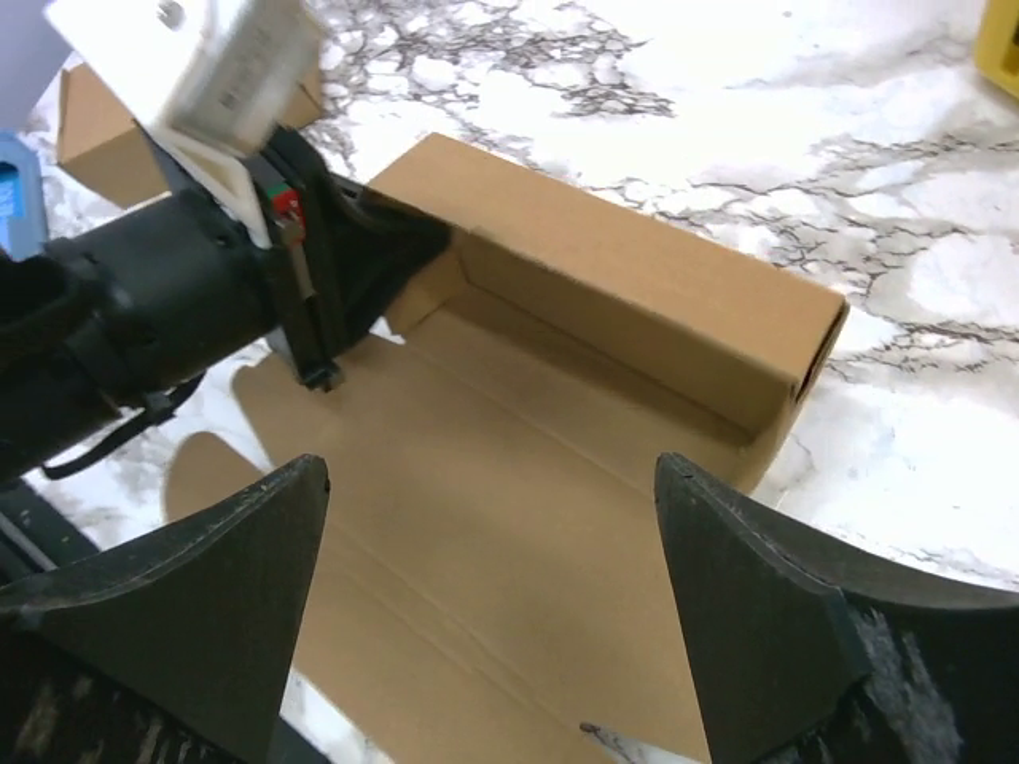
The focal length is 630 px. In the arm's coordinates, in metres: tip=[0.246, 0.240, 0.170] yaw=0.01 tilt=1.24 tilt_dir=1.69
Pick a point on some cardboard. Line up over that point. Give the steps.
Cardboard: pixel (489, 611)
Spot straight below the gripper: (603, 536)
Offset right in the image: about -0.051 m
Offset up in the image: about -0.031 m
Image right, in the arm's axes = (cos(yaw), sin(yaw)) = (cos(0.01), sin(0.01)) = (1.000, 0.010)
Image up, in the arm's axes = (-sin(yaw), cos(yaw)) = (-0.010, 1.000)
Move = offset right * image right + offset up * image up = -0.051 * (1.000, 0.010) + (-0.031) * (-0.010, 1.000) = (-0.051, -0.032) m
New position = tip + move = (0.246, 0.240) + (-0.051, -0.032) = (0.195, 0.208) m
Distance to move = sqrt((-0.051)^2 + (-0.032)^2) = 0.060 m
Lined up before moving (within 0.02 m)? 0.060 >= 0.02, so no
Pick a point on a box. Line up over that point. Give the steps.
Box: pixel (104, 152)
Spot straight below the gripper: (603, 536)
Offset right in the image: about -0.313 m
Offset up in the image: about 0.263 m
Image right, in the arm's axes = (cos(yaw), sin(yaw)) = (cos(0.01), sin(0.01)) = (1.000, 0.010)
Image up, in the arm's axes = (-sin(yaw), cos(yaw)) = (-0.010, 1.000)
Move = offset right * image right + offset up * image up = -0.313 * (1.000, 0.010) + 0.263 * (-0.010, 1.000) = (-0.316, 0.260) m
New position = tip + move = (0.246, 0.240) + (-0.316, 0.260) = (-0.070, 0.500) m
Distance to move = sqrt((-0.316)^2 + 0.260^2) = 0.409 m
Lined up before moving (within 0.02 m)? 0.409 >= 0.02, so no
